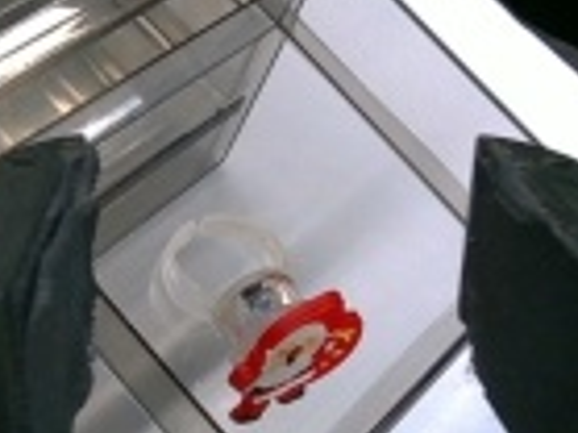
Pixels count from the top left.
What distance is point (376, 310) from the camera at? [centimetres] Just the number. 24.5
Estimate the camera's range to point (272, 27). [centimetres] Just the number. 18.4
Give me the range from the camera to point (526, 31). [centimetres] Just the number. 31.0
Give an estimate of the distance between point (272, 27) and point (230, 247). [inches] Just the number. 2.8
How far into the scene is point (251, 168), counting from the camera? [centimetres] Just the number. 25.2
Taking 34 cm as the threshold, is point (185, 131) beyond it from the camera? no
